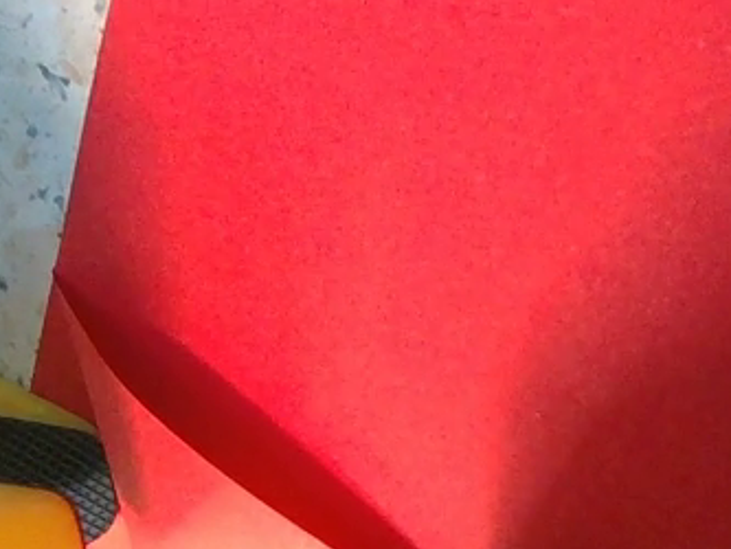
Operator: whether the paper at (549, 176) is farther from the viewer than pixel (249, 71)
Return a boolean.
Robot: False
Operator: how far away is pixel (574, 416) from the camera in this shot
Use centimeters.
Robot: 8.2
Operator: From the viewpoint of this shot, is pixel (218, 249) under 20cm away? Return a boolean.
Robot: True
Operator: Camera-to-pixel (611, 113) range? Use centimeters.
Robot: 7.6
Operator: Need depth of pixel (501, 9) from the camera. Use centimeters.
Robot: 8.1
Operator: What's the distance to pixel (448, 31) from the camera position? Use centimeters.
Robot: 8.5
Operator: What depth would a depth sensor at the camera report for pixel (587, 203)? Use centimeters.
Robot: 7.8
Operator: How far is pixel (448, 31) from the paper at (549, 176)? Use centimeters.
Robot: 1.7
